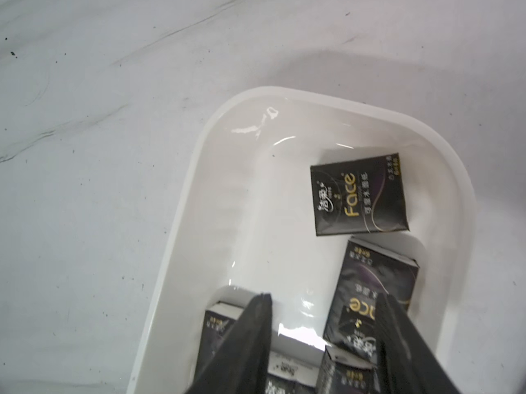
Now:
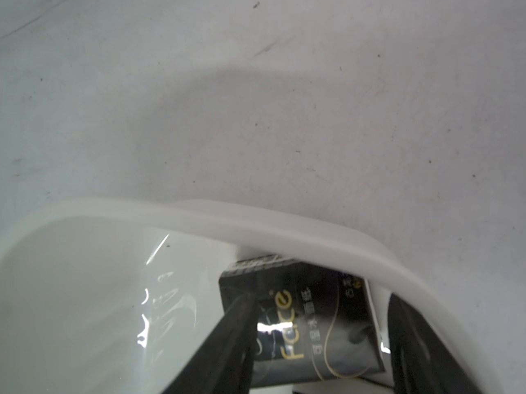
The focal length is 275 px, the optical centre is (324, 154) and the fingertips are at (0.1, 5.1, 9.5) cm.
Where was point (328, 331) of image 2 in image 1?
[376, 199]
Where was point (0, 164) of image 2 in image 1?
[175, 100]
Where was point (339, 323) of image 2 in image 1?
[383, 194]
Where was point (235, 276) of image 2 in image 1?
[320, 165]
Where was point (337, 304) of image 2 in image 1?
[383, 182]
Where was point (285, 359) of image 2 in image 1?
[346, 216]
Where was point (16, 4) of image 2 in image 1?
[201, 7]
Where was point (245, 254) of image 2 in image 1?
[326, 158]
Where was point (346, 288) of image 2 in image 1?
[389, 174]
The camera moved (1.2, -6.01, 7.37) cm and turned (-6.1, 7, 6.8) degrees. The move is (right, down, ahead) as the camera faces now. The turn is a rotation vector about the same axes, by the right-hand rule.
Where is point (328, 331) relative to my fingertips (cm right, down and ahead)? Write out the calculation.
Match in image 1: (376, 199)
Lens distortion: small
Without the rotation = (376, 199) rotated by (6.1, -7, -6.8) degrees = (345, 165)
Parallax in y = 165 - 331 = -166 px
Pixels from centre = 165 - 154 = 11 px
Depth = (focal length × move down - pixels from centre × move ahead) / parallax = (275 × (-6.01) - 11 × 7.37) / (-166) = (-1652.75 - 81.07) / (-166) = -1733.82 / (-166) = 10.4 cm
Right of the camera ≈ 0.2 cm
Down from the camera ≈ 6.3 cm
From the fingertips = (right, down, depth) - fingertips = (0.2, 6.3, 10.4) - (0.1, 5.1, 9.5) = (0.1, 1.2, 0.9) cm
Between the fingers? maybe
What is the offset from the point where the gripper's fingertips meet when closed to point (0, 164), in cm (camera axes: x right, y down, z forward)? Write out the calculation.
Match in image 1: (175, 100)
Lens distortion: small
Without the rotation = (175, 100) rotated by (6.1, -7, -6.8) degrees = (116, 85)
Parallax in x = 116 - 0 = 116 px
Pixels from centre = 116 - 324 = -208 px
Depth = (focal length × move right - pixels from centre × move ahead) / parallax = (275 × 1.2 - (-208) × 7.37) / 116 = (330 - (-1532.96)) / 116 = 1862.96 / 116 = 16.1 cm
Right of the camera ≈ -19.1 cm
Down from the camera ≈ 0.6 cm
From the fingertips = (right, down, depth) - fingertips = (-19.1, 0.6, 16.1) - (0.1, 5.1, 9.5) = (-19.2, -4.5, 6.6) cm
Between the fingers? no
